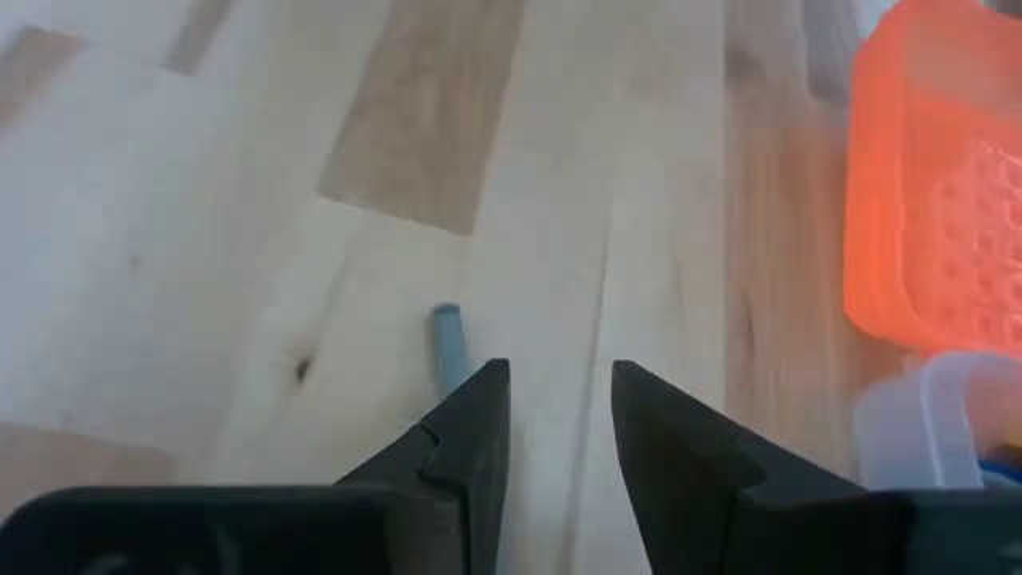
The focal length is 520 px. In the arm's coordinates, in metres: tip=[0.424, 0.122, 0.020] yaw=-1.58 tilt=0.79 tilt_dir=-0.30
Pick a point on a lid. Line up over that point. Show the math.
Lid: at (936, 176)
Going straight down, the gripper lands at: (516, 406)
Gap right in the image ≈ 0.175 m
Gap up in the image ≈ 0.100 m
Image right, in the arm's axes = (cos(yaw), sin(yaw)) = (cos(-1.58), sin(-1.58)) = (-0.009, -1.000)
Image up, in the arm's axes = (-sin(yaw), cos(yaw)) = (1.000, -0.009)
Move = gap right × image right + gap up × image up = 0.175 × (-0.009, -1.000) + 0.100 × (1.000, -0.009) = (0.098, -0.176) m
Goal = tip + move = (0.424, 0.122) + (0.098, -0.176) = (0.522, -0.054) m
Length of the move = √(0.098² + (-0.176)²) = 0.201 m
Already lined up (within 0.02 m)? 0.201 ≥ 0.02, so no
